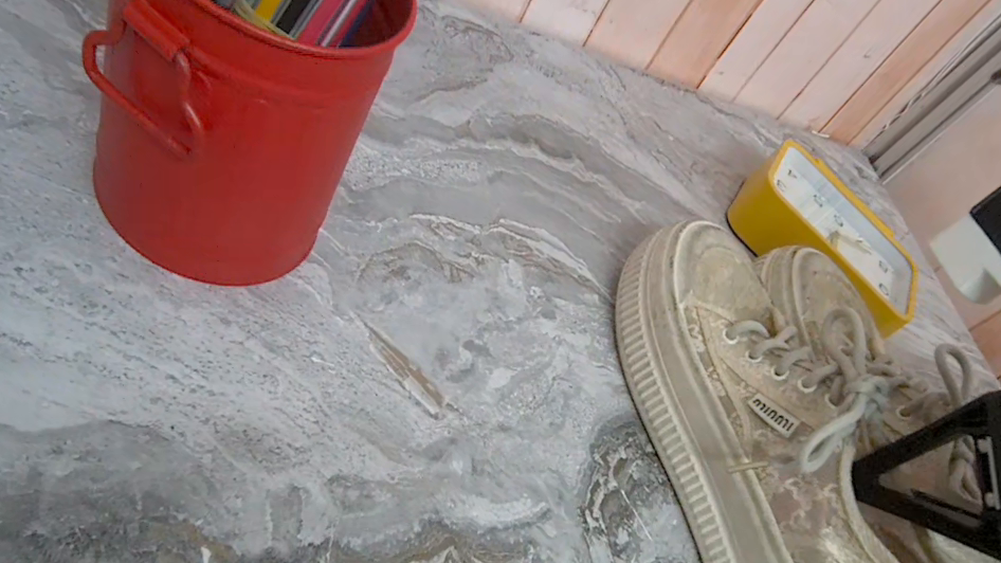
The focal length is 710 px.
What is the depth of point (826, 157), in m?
0.683
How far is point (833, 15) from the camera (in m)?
0.626
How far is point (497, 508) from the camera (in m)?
0.302
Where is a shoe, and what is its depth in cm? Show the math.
Pixel: (748, 413)
Edges: (677, 497), (859, 421)
Size in the image = √((859 − 677)² + (497 − 421)²) = 197 px
Real size ≈ 10.0 cm
Distance from the camera = focal length × real size / size in the image = 710 × 10.0 / 197 = 36.0 cm
